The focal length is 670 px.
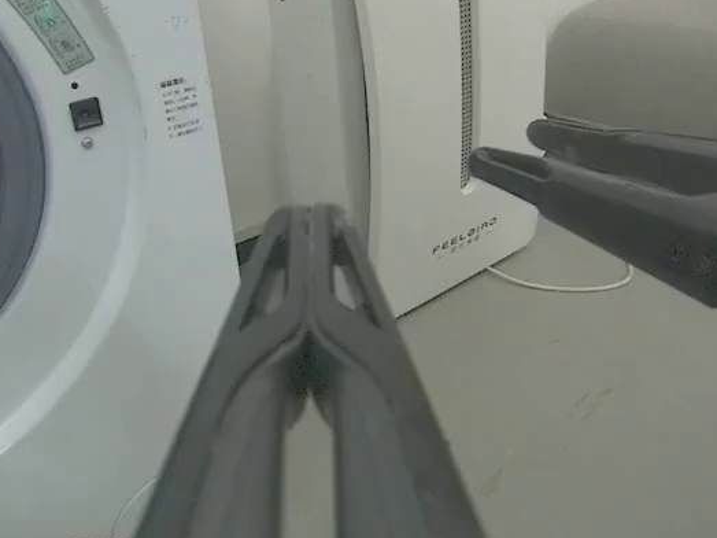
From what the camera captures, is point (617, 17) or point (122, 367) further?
point (617, 17)

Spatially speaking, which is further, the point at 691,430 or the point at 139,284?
the point at 691,430

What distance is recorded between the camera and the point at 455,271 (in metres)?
1.093

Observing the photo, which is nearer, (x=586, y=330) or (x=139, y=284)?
(x=139, y=284)

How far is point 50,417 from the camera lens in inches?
20.95

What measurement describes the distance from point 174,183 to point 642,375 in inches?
27.10

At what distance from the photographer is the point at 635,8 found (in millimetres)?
1293

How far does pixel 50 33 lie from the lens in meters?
0.439

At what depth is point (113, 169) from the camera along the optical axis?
1.660ft

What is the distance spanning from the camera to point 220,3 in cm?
101.3

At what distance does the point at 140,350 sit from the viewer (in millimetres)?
564

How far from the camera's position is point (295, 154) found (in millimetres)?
1009

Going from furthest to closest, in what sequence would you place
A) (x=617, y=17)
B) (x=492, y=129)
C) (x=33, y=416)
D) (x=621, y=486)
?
1. (x=617, y=17)
2. (x=492, y=129)
3. (x=621, y=486)
4. (x=33, y=416)

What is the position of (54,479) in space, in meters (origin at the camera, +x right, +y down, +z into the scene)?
(-0.251, 0.172, 0.558)

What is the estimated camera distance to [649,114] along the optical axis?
1.266m

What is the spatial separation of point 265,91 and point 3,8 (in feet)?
2.377

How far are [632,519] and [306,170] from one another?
1.991ft

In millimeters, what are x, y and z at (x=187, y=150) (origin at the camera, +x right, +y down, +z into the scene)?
(-138, -94, 520)

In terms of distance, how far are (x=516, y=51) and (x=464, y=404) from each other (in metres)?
0.496

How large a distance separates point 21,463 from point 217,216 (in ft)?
0.807

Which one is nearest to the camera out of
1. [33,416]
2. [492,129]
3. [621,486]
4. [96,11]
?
[96,11]

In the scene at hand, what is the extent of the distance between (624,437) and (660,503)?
96 mm

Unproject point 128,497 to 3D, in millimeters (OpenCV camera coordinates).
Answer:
(-206, 201, 610)
